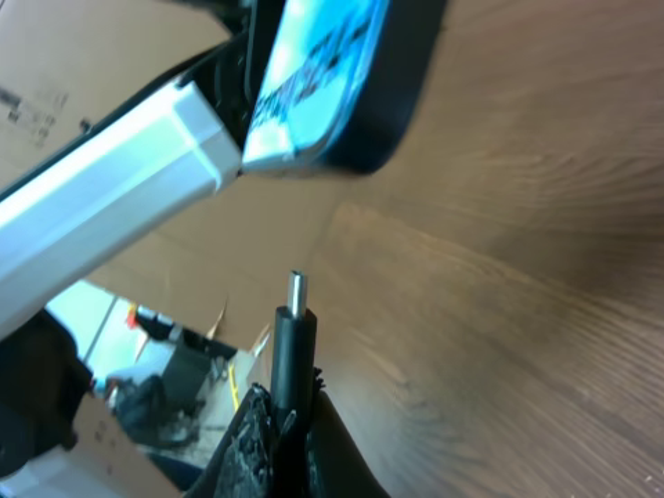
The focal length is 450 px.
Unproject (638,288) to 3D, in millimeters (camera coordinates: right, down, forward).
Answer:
(225, 29, 345)

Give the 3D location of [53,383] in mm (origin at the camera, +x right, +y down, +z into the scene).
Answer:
(-172, 83, 265)

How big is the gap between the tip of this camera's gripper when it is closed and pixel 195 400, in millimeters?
3685

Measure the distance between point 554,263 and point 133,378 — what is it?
3633 mm

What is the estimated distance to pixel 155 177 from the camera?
0.220 meters

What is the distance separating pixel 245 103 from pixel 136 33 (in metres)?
0.685

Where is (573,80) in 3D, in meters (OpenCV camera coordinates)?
(0.262, -0.183, 0.505)

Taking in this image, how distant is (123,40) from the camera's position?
74.7 cm

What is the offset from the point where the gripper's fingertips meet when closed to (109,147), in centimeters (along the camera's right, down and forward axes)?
(-10.2, -8.4, 11.7)

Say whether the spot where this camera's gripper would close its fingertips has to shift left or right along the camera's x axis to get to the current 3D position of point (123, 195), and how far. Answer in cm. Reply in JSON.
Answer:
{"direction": "left", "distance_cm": 9.9}

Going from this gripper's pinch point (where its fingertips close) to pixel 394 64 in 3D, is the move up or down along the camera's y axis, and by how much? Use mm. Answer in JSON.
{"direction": "up", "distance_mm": 53}

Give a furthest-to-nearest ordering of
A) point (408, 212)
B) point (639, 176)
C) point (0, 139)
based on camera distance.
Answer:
point (0, 139) > point (408, 212) > point (639, 176)

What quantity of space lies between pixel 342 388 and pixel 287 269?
36.0 centimetres

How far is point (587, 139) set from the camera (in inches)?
17.78

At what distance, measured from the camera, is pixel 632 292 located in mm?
347

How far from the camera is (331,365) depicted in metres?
0.666

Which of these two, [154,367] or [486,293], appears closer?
[486,293]

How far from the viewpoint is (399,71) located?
1.81 inches

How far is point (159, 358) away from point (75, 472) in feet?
11.754

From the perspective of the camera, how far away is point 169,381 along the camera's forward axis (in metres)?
3.407

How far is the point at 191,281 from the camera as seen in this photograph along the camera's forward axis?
2.830ft

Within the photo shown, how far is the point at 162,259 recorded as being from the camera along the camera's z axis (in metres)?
0.833

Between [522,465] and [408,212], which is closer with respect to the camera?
[522,465]

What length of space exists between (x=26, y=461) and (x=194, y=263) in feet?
2.047

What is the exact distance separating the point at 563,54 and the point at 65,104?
0.756m

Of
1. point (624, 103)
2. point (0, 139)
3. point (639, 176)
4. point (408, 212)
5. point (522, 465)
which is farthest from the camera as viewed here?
point (0, 139)
